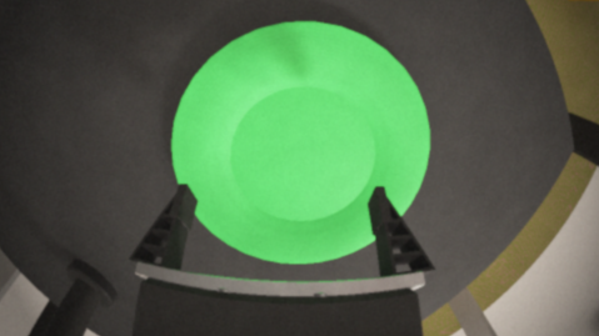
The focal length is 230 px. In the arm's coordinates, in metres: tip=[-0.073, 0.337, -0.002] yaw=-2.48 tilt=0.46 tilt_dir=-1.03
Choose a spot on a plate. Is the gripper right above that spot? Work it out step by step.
Plate: pixel (299, 140)
Going straight down, the gripper lands at: (280, 157)
Gap right in the picture ≈ 0.012 m
Gap up in the picture ≈ 0.012 m
Picture right, in the arm's axes = (cos(yaw), sin(yaw)) = (cos(-2.48), sin(-2.48)) = (-0.789, -0.614)
Picture up, in the arm's axes = (-sin(yaw), cos(yaw)) = (0.614, -0.789)
Move = gap right * picture right + gap up * picture up = 0.012 * (-0.789, -0.614) + 0.012 * (0.614, -0.789) = (-0.002, -0.017) m
Target = tip + move = (-0.073, 0.337) + (-0.002, -0.017) = (-0.075, 0.320) m
Length of the move = sqrt((-0.002)^2 + (-0.017)^2) = 0.017 m
Lined up (within 0.02 m)? 0.017 < 0.02, so yes
